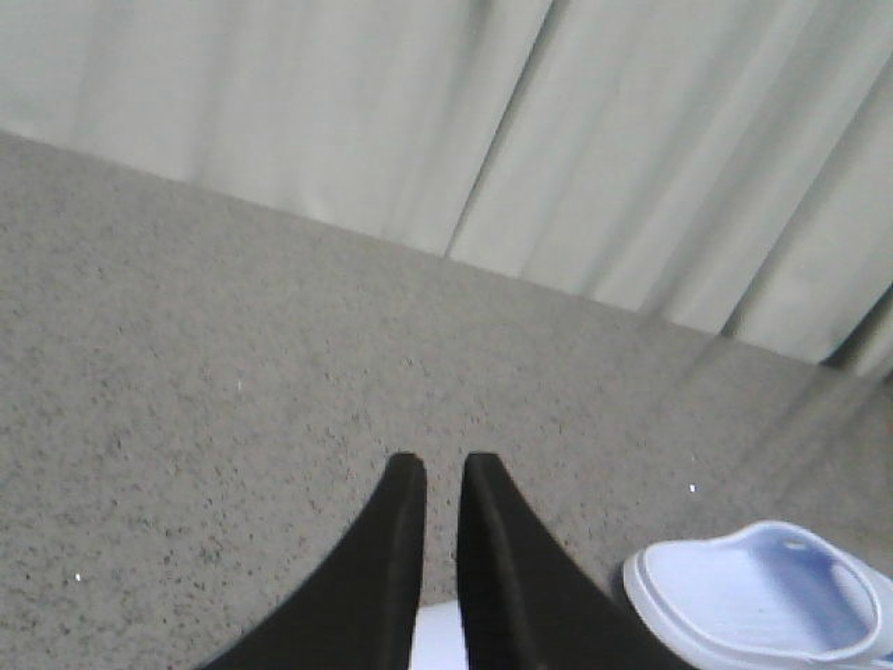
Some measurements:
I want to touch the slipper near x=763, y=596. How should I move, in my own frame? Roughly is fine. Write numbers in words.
right: nineteen centimetres, down: twenty-four centimetres, forward: twenty-three centimetres

